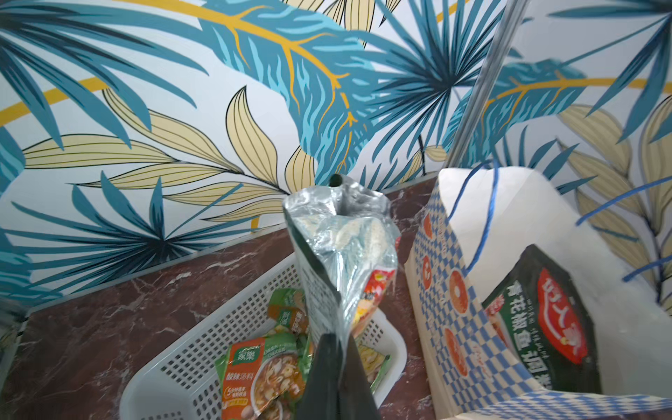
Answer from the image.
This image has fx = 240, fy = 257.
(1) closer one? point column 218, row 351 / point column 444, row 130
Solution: That would be point column 218, row 351.
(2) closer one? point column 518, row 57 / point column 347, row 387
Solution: That would be point column 347, row 387.
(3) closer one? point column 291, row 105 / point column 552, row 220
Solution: That would be point column 552, row 220.
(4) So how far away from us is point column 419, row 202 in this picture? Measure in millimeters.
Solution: Looks like 724 mm.
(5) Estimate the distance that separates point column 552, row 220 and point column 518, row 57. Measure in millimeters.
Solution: Just about 425 mm.
